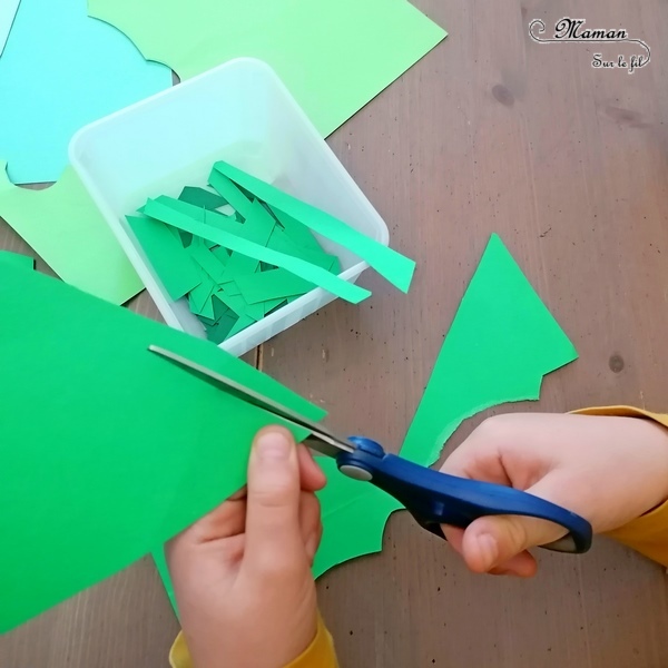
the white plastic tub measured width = 14 centimeters
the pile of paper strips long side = 14 centimeters
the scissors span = 18 centimeters
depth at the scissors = 38 centimeters
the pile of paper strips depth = 52 centimeters
